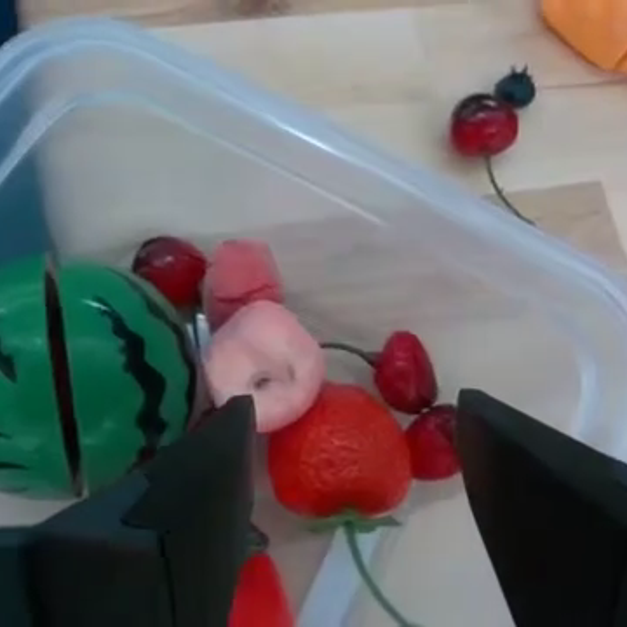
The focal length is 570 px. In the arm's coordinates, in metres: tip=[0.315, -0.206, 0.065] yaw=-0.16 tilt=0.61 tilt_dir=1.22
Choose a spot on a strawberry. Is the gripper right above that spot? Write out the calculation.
Strawberry: at (338, 457)
Where the gripper would land: (324, 428)
Offset right in the image ≈ 0.003 m
Offset up in the image ≈ -0.008 m
Image right, in the arm's axes = (cos(yaw), sin(yaw)) = (cos(-0.16), sin(-0.16)) = (0.987, -0.159)
Image up, in the arm's axes = (-sin(yaw), cos(yaw)) = (0.159, 0.987)
Move = offset right × image right + offset up × image up = 0.003 × (0.987, -0.159) + (-0.008) × (0.159, 0.987) = (0.002, -0.008) m
Target = tip + move = (0.315, -0.206) + (0.002, -0.008) = (0.317, -0.214) m
Distance to move = √(0.002² + (-0.008)²) = 0.008 m
Lined up (within 0.02 m)? 0.008 < 0.02, so yes
